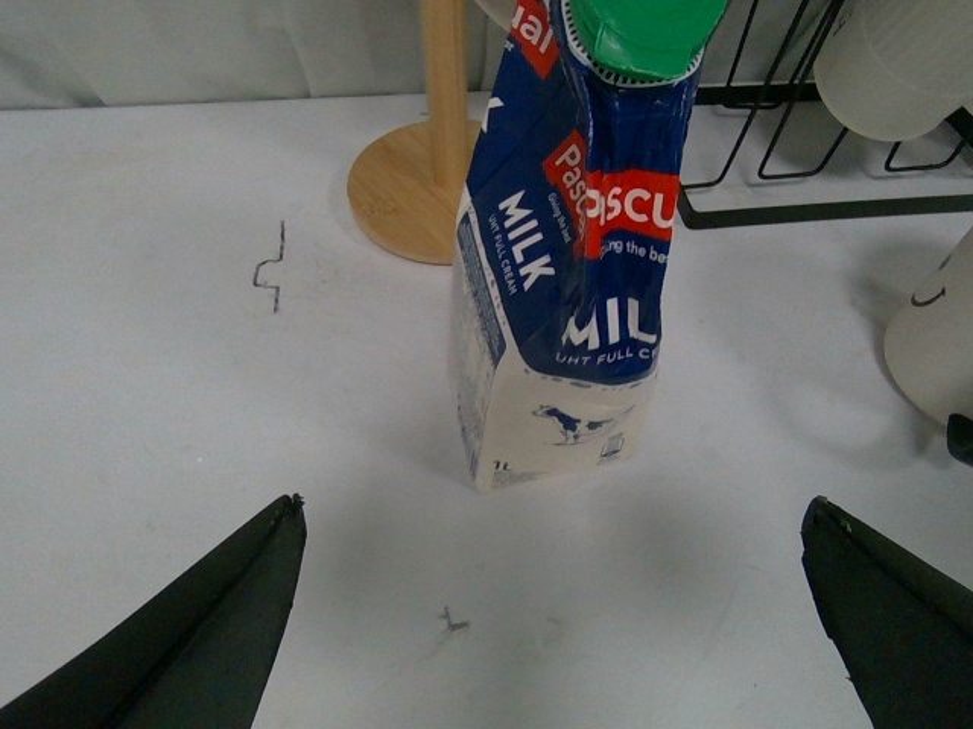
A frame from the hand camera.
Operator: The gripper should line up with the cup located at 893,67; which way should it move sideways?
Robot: right
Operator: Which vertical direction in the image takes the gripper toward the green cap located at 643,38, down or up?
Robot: up
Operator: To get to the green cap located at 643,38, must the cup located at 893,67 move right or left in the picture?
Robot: left
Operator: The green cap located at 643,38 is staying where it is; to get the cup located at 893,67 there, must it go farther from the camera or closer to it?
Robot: closer
